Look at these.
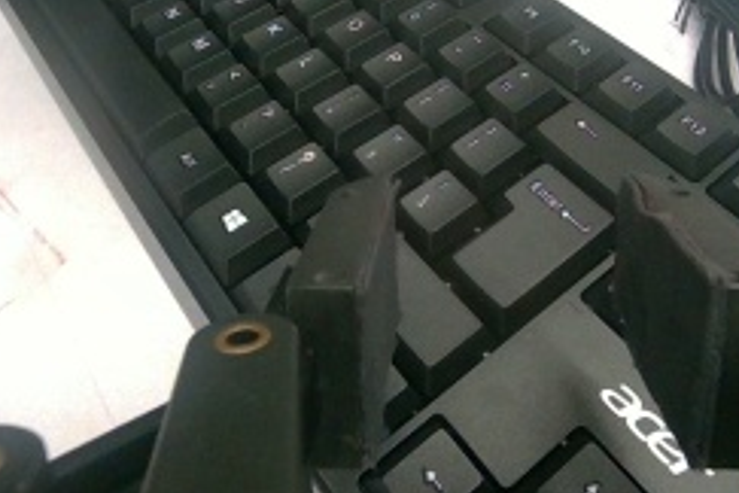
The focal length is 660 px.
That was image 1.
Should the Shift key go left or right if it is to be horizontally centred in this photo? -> left
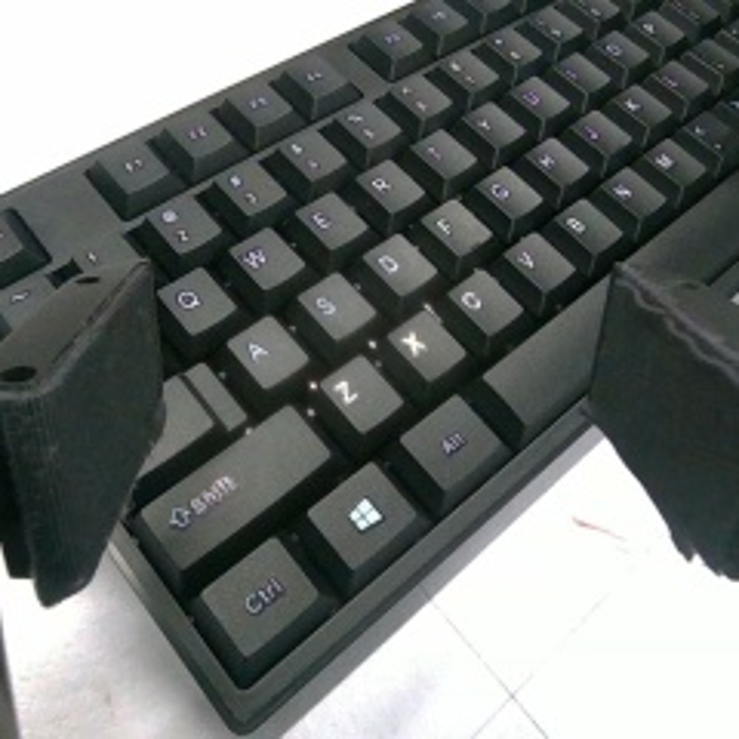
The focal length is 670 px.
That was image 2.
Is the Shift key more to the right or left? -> left
